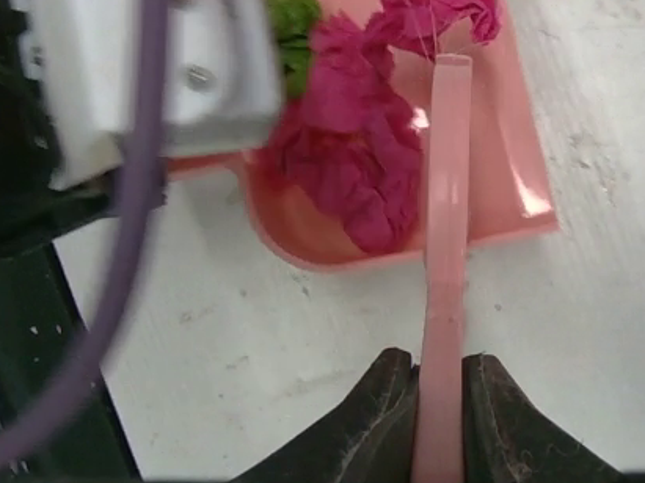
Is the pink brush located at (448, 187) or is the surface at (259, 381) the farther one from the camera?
The surface at (259, 381) is further.
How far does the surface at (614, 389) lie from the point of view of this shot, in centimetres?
The surface at (614, 389) sits about 33.2cm away.
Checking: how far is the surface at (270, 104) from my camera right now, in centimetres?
About 17.9cm from the camera.
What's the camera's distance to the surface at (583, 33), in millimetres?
I'd estimate 334mm.
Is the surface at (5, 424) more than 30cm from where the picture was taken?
yep
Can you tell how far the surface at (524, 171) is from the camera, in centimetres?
I'd say 32.8cm.
